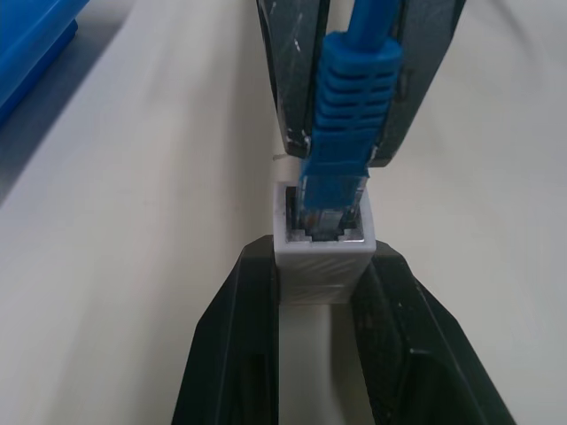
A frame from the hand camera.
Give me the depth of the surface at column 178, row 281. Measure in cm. 10.6 centimeters.
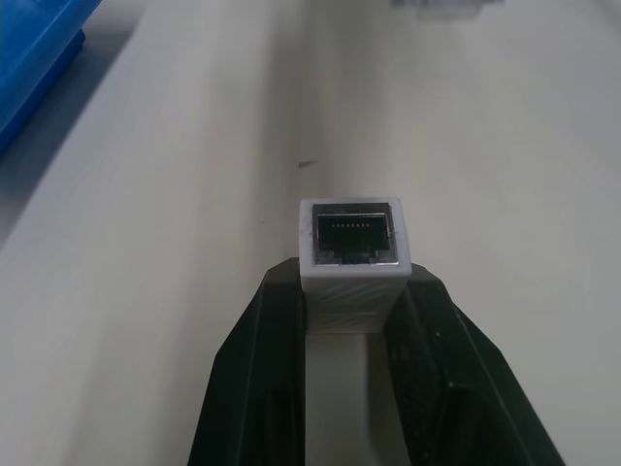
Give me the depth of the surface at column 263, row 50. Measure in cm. 17.9 centimeters.
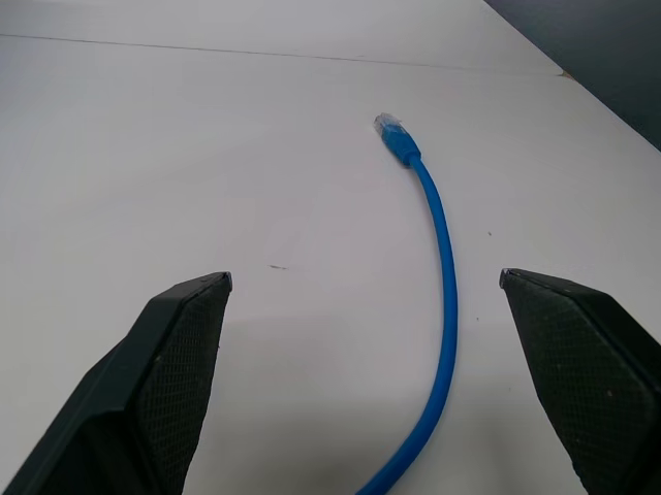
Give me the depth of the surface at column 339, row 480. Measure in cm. 11.3 centimeters.
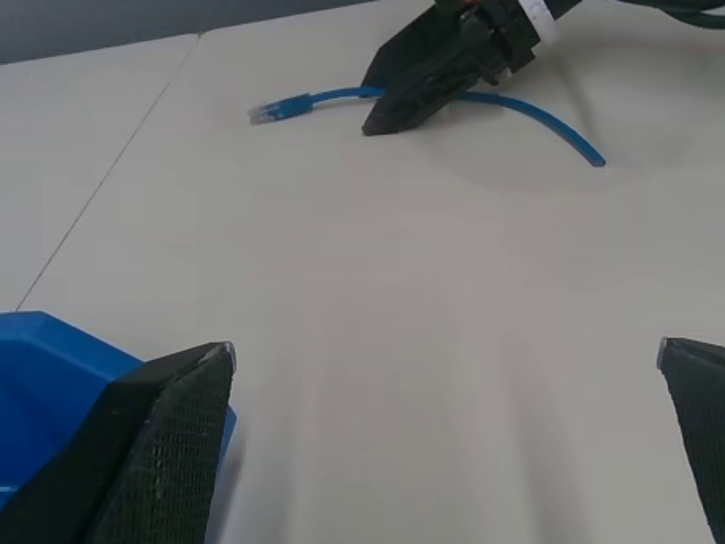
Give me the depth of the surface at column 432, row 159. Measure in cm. 33.8 centimeters.
